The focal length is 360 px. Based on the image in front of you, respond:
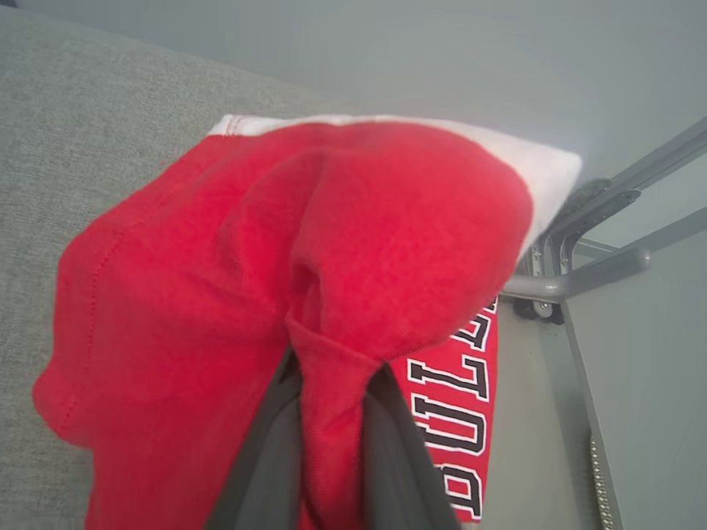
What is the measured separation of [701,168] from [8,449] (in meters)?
0.845

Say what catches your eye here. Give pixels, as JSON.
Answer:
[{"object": "red garment", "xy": [299, 243]}]

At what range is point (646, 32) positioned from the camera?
0.467m

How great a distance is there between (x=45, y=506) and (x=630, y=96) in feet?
2.421

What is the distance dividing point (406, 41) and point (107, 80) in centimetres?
39.1

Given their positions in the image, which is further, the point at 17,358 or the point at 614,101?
the point at 614,101

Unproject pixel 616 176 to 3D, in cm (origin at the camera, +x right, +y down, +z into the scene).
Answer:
(44.7, -15.0, 65.2)

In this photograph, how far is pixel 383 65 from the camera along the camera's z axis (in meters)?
0.520

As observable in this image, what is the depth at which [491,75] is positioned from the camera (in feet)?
1.732

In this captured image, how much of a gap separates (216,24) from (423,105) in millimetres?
304

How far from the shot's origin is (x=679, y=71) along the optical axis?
0.503 metres

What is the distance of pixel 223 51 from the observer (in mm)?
504

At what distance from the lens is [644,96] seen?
1.761ft

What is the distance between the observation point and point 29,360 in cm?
13.9

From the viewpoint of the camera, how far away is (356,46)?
0.499m

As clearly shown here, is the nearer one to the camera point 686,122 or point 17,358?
point 17,358

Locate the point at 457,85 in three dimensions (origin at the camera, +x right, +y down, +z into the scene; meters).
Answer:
(0.145, -0.254, 0.542)

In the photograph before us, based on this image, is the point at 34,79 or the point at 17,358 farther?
the point at 34,79
